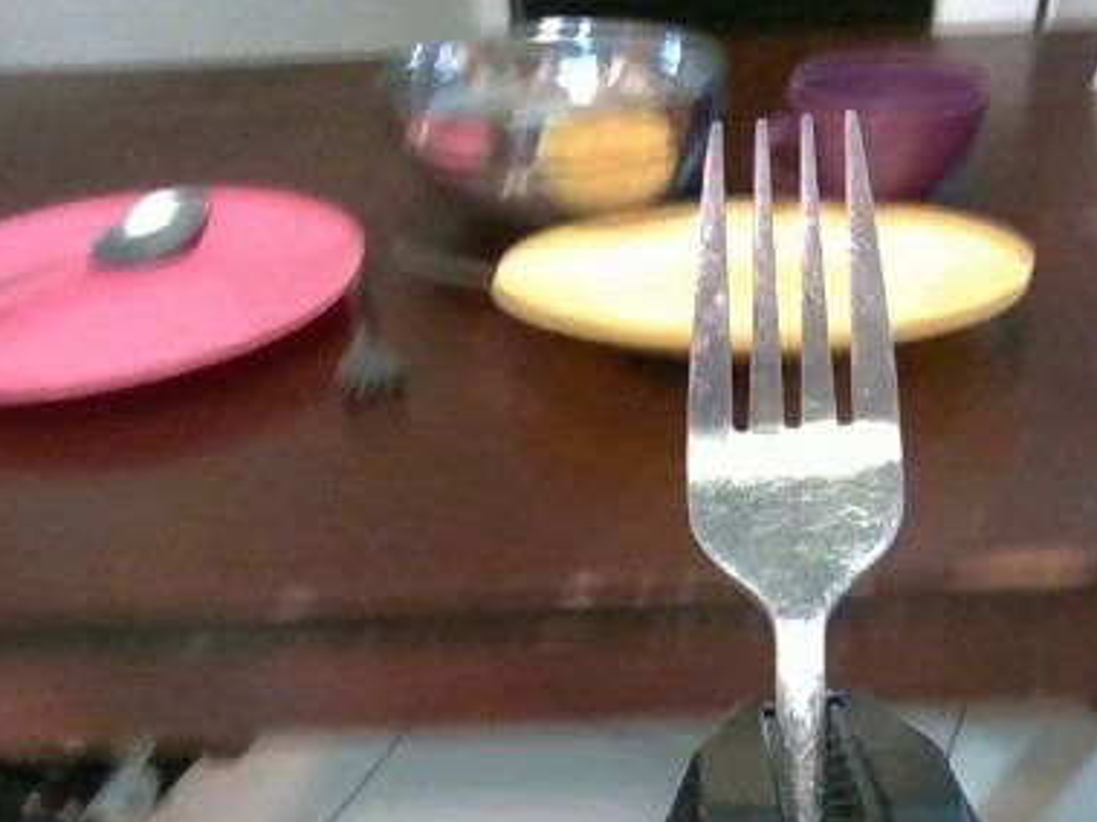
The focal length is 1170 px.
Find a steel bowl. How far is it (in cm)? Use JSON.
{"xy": [507, 146], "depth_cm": 51.3}
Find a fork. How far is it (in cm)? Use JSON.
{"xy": [797, 502], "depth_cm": 12.3}
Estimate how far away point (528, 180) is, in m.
0.521
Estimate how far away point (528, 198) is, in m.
0.527
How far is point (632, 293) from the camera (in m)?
0.503
